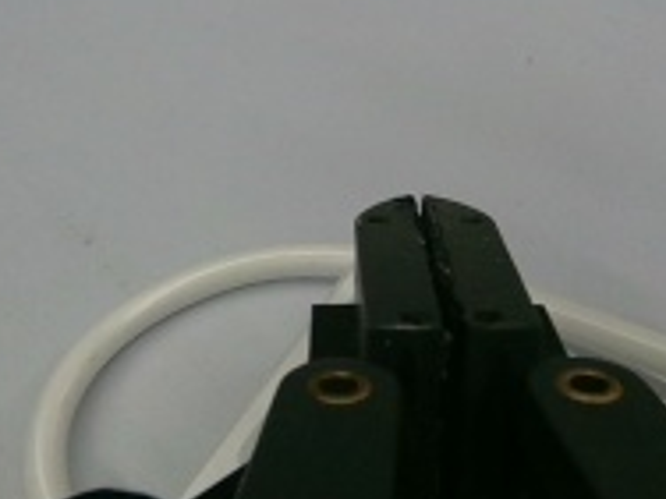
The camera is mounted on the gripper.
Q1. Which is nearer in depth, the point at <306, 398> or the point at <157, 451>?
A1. the point at <306, 398>

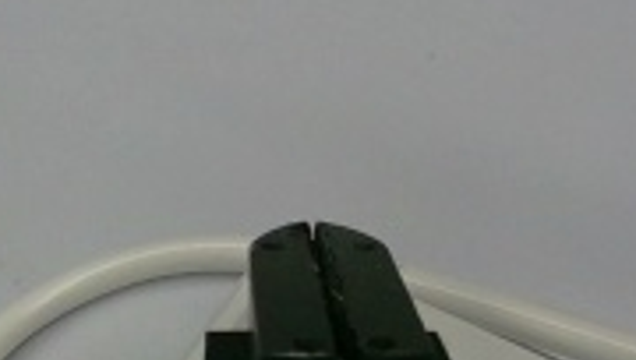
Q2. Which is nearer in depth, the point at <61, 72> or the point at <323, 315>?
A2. the point at <323, 315>

